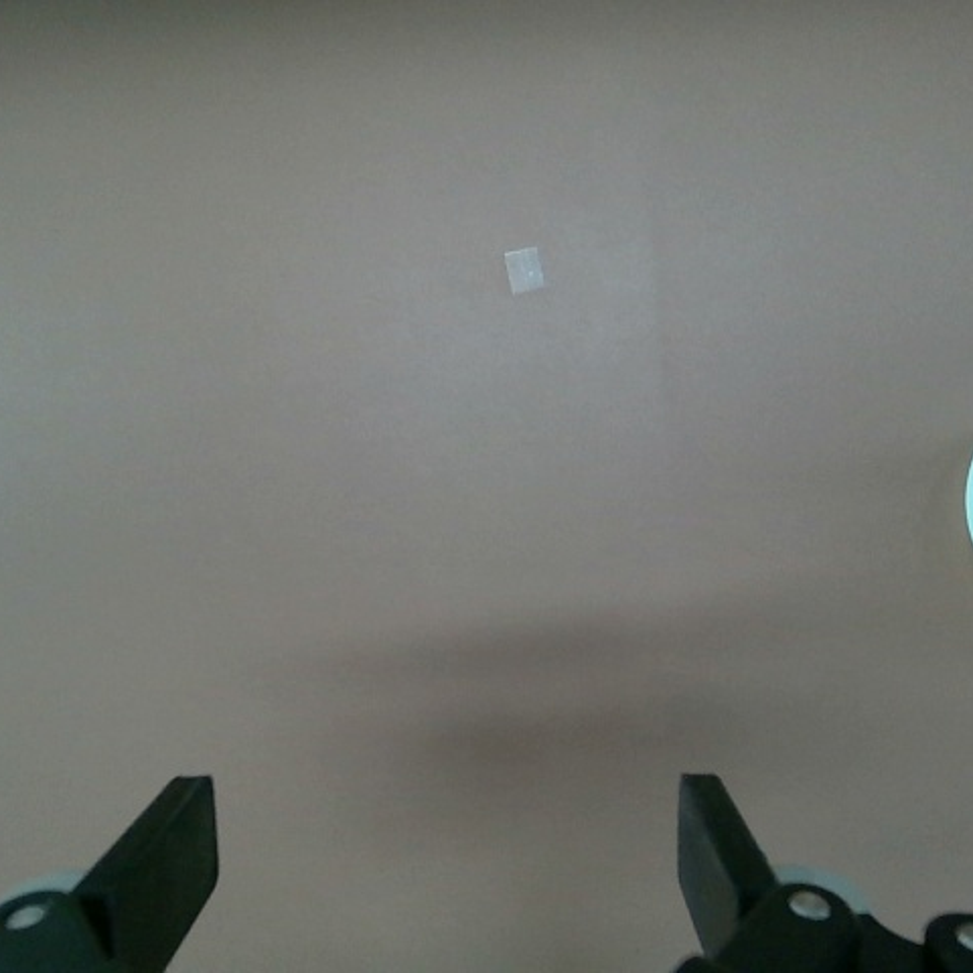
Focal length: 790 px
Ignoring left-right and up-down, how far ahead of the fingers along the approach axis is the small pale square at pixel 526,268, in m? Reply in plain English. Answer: Looking down the gripper's axis, the fingertips are behind the small pale square at pixel 526,268 by 0.406 metres.
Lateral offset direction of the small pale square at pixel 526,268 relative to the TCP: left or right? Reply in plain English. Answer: Horizontally, the small pale square at pixel 526,268 is offset from the gripper to the right.
